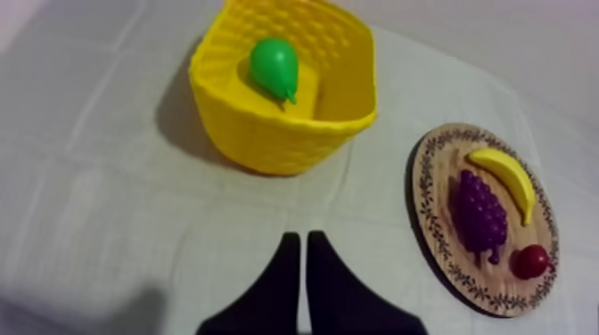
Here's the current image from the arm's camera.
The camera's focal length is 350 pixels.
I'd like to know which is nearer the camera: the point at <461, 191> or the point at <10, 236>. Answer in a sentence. The point at <10, 236> is in front.
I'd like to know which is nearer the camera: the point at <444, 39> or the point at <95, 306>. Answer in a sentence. The point at <95, 306> is in front.
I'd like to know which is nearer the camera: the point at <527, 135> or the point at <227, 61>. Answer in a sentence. The point at <227, 61> is in front.
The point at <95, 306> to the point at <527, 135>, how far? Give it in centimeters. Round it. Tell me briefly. Just about 81 centimetres.
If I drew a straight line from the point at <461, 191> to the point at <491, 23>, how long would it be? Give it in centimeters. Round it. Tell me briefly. roughly 41 centimetres
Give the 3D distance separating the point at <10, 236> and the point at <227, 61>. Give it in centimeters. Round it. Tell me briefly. Estimated: 35 centimetres.
